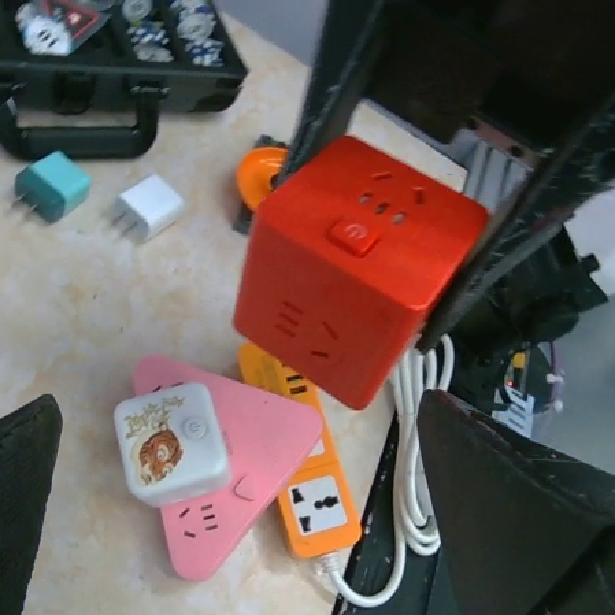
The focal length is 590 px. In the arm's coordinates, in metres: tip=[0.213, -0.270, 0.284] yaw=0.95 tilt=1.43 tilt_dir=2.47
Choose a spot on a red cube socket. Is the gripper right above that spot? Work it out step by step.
Red cube socket: pixel (363, 236)
Where the gripper would land: (105, 575)
Error right in the image ≈ 0.033 m
Error up in the image ≈ 0.053 m
Image right, in the arm's axes = (cos(yaw), sin(yaw)) = (cos(0.95), sin(0.95)) = (0.582, 0.813)
Image up, in the arm's axes = (-sin(yaw), cos(yaw)) = (-0.813, 0.582)
Move = error right · image right + error up · image up = 0.033 · (0.582, 0.813) + 0.053 · (-0.813, 0.582) = (-0.024, 0.058) m
Target = tip + move = (0.213, -0.270) + (-0.024, 0.058) = (0.189, -0.212) m
Distance to move = √((-0.024)² + 0.058²) = 0.063 m
Lined up (within 0.02 m)? 0.063 ≥ 0.02, so no
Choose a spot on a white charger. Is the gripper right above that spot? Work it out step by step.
White charger: pixel (174, 455)
Where the gripper would land: (105, 575)
Error right in the image ≈ 0.021 m
Error up in the image ≈ 0.051 m
Image right, in the arm's axes = (cos(yaw), sin(yaw)) = (cos(0.95), sin(0.95)) = (0.582, 0.813)
Image up, in the arm's axes = (-sin(yaw), cos(yaw)) = (-0.813, 0.582)
Move = error right · image right + error up · image up = 0.021 · (0.582, 0.813) + 0.051 · (-0.813, 0.582) = (-0.029, 0.047) m
Target = tip + move = (0.213, -0.270) + (-0.029, 0.047) = (0.184, -0.223) m
Distance to move = √((-0.029)² + 0.047²) = 0.055 m
Lined up (within 0.02 m)? 0.055 ≥ 0.02, so no
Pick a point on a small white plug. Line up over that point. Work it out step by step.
Small white plug: pixel (149, 206)
Where the gripper would land: (105, 575)
Error right in the image ≈ -0.001 m
Error up in the image ≈ 0.277 m
Image right, in the arm's axes = (cos(yaw), sin(yaw)) = (cos(0.95), sin(0.95)) = (0.582, 0.813)
Image up, in the arm's axes = (-sin(yaw), cos(yaw)) = (-0.813, 0.582)
Move = error right · image right + error up · image up = -0.001 · (0.582, 0.813) + 0.277 · (-0.813, 0.582) = (-0.226, 0.160) m
Target = tip + move = (0.213, -0.270) + (-0.226, 0.160) = (-0.013, -0.110) m
Distance to move = √((-0.226)² + 0.160²) = 0.277 m
Lined up to begin with (within 0.02 m)? 0.277 ≥ 0.02, so no
